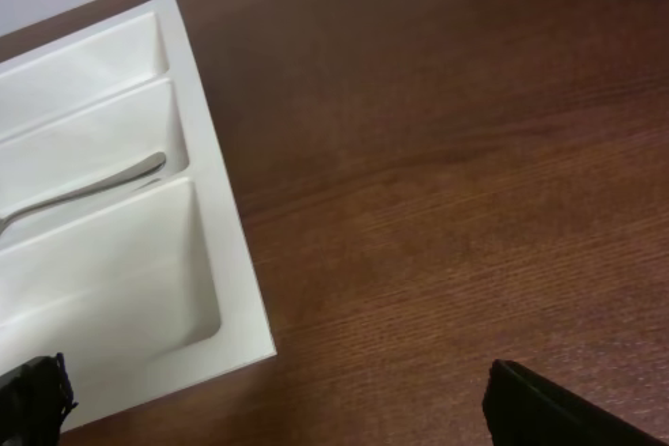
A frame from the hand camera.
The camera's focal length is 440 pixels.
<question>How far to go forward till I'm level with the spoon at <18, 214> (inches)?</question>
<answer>8.7 in</answer>
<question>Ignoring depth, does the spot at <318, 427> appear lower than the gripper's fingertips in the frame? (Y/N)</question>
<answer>Y</answer>
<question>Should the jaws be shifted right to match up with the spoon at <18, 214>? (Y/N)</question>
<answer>N</answer>
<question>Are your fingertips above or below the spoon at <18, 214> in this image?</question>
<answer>below</answer>
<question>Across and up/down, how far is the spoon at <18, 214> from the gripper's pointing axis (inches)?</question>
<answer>left 7.4 in and down 2.4 in</answer>
